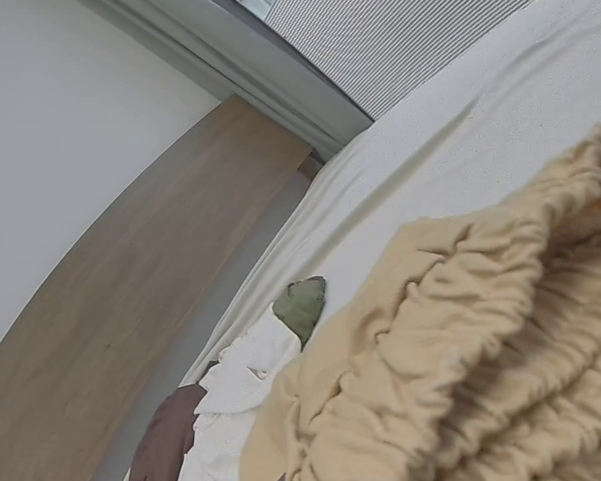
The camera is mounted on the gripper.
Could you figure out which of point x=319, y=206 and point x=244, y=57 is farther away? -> point x=244, y=57
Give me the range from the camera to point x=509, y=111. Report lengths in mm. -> 324
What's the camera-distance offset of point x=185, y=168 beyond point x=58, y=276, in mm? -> 268
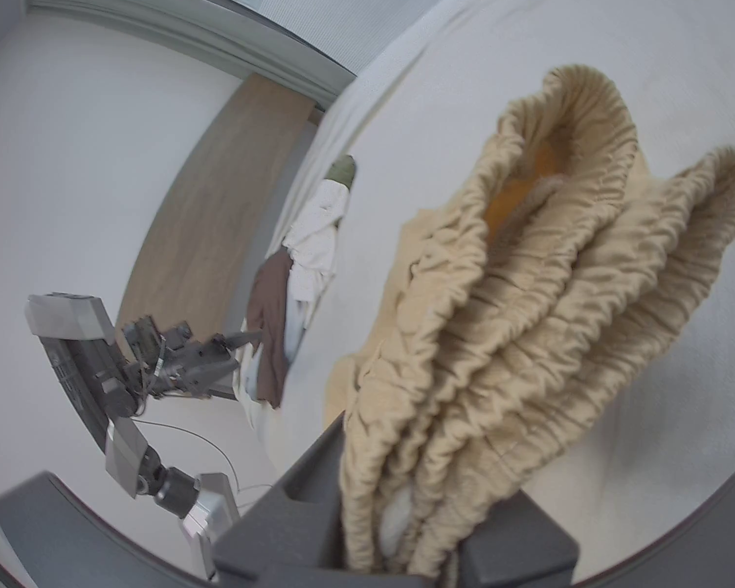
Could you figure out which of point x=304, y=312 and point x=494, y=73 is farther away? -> point x=304, y=312
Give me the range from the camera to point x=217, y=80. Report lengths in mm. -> 959
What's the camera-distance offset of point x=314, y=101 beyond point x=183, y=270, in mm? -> 312
